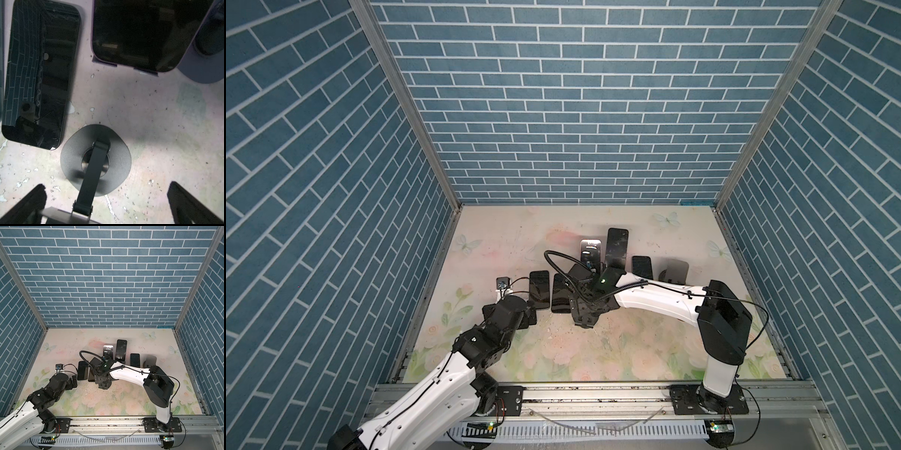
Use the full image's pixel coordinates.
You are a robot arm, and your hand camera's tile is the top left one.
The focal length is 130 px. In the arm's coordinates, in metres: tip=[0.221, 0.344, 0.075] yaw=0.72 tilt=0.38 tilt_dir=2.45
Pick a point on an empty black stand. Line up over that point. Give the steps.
Empty black stand: pixel (77, 155)
Where the gripper would land: (106, 163)
Gap right in the picture ≈ -0.035 m
Gap up in the picture ≈ 0.001 m
Picture right, in the arm's axes = (cos(yaw), sin(yaw)) = (cos(0.72), sin(0.72)) = (0.752, 0.659)
Picture up, in the arm's axes = (-sin(yaw), cos(yaw)) = (-0.659, 0.752)
Move = gap right * picture right + gap up * picture up = -0.035 * (0.752, 0.659) + 0.001 * (-0.659, 0.752) = (-0.027, -0.022) m
Target = tip + move = (0.221, 0.344) + (-0.027, -0.022) = (0.194, 0.322) m
Distance to move = sqrt((-0.027)^2 + (-0.022)^2) = 0.035 m
Already lined up (within 0.02 m)? 0.035 >= 0.02, so no
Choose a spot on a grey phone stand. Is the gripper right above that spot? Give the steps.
Grey phone stand: pixel (218, 63)
Where the gripper would land: (106, 163)
Gap right in the picture ≈ 0.124 m
Gap up in the picture ≈ 0.102 m
Picture right, in the arm's axes = (cos(yaw), sin(yaw)) = (cos(0.72), sin(0.72)) = (0.752, 0.659)
Picture up, in the arm's axes = (-sin(yaw), cos(yaw)) = (-0.659, 0.752)
Move = gap right * picture right + gap up * picture up = 0.124 * (0.752, 0.659) + 0.102 * (-0.659, 0.752) = (0.026, 0.158) m
Target = tip + move = (0.221, 0.344) + (0.026, 0.158) = (0.247, 0.502) m
Distance to move = sqrt(0.026^2 + 0.158^2) = 0.160 m
Lined up (within 0.02 m)? 0.160 >= 0.02, so no
